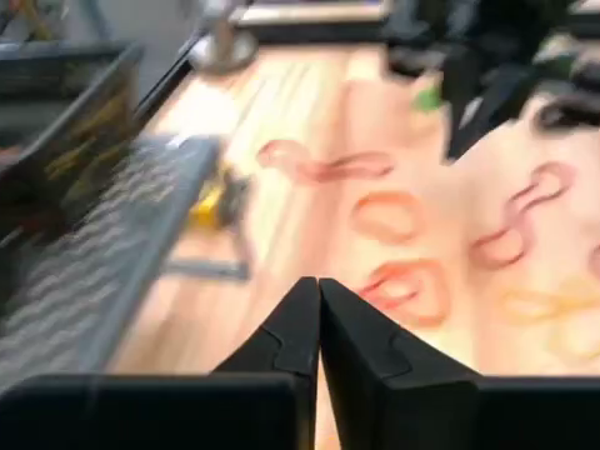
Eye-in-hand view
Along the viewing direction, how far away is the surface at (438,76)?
33.8 cm or so.

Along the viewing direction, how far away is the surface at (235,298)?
32.7 cm or so.

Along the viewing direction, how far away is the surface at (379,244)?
35.5 cm or so.

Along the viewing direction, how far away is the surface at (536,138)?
43.8 cm or so.

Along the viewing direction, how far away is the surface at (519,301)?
30.4 cm or so.

